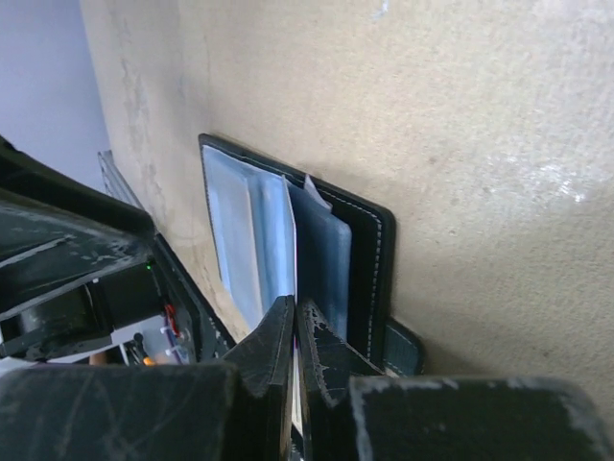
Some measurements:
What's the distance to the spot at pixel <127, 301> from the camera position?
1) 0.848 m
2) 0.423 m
2

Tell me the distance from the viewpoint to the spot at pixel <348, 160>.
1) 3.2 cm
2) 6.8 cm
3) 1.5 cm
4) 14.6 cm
4

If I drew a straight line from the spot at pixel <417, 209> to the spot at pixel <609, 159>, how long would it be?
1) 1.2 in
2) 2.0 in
2

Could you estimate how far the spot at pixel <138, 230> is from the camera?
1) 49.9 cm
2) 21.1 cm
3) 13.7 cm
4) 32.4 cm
2

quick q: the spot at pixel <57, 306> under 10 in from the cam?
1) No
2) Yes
1

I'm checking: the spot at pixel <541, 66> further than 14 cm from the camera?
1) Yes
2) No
2

